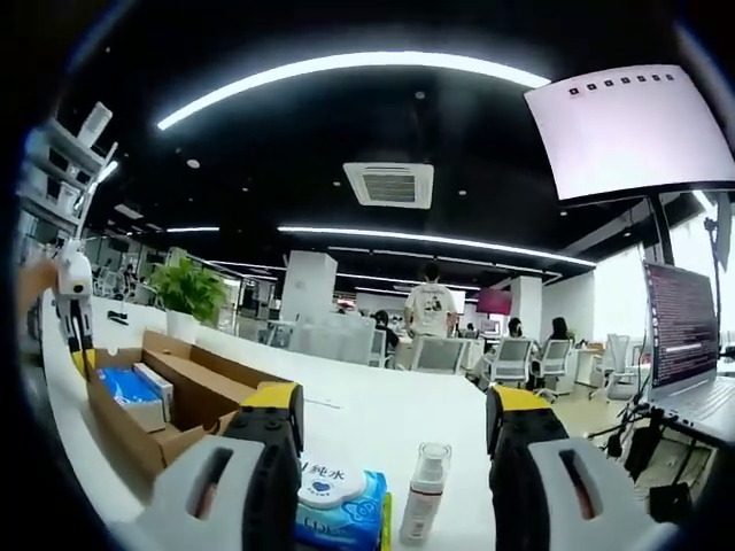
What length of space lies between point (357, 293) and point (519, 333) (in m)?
3.308

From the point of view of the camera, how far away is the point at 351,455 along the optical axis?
30.9 cm

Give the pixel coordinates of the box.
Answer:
(149, 402)

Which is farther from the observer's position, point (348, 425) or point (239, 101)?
point (239, 101)

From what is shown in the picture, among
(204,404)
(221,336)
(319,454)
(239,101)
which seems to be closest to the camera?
(204,404)

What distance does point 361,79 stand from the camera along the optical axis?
1.515 meters

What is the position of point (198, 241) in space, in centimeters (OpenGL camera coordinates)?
(-481.9, 96.3, -472.0)

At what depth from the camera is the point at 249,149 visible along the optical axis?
7.552 ft

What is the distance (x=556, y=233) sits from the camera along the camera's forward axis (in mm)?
3461

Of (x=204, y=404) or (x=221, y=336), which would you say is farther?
(x=221, y=336)

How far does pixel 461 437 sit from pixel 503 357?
258.0 centimetres

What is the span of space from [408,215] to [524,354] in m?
2.604

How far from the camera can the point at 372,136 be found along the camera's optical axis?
2.180m

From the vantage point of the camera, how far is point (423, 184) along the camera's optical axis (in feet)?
8.402

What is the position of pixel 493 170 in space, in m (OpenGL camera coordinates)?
(1.234, 1.270, -2.423)

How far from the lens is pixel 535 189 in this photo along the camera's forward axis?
2.562 metres

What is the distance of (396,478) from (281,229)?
474.8 cm

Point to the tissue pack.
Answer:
(115,385)

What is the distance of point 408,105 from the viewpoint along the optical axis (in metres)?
1.766
